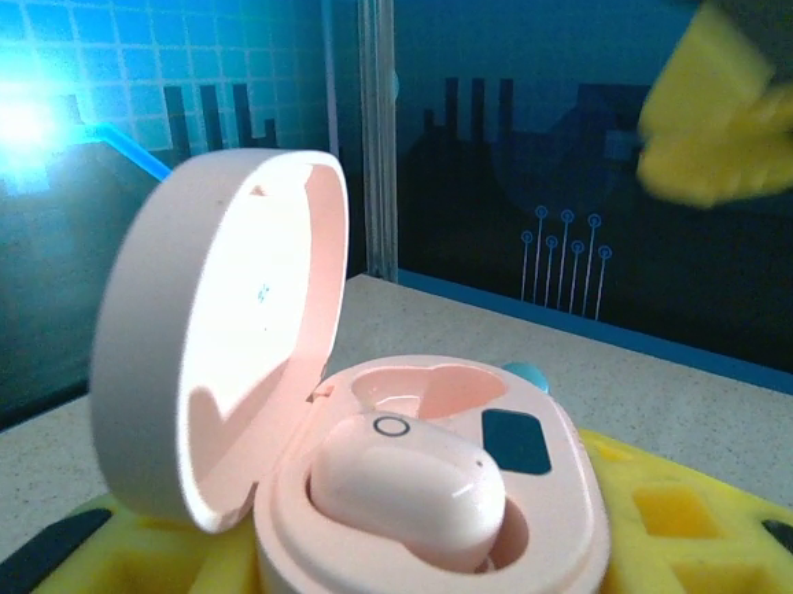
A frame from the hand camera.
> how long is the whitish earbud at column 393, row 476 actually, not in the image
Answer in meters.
0.021 meters
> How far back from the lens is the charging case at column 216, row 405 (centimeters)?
6.7 centimeters
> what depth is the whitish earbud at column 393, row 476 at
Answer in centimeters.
5.5 centimeters
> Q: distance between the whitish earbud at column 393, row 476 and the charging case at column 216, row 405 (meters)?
0.027 meters
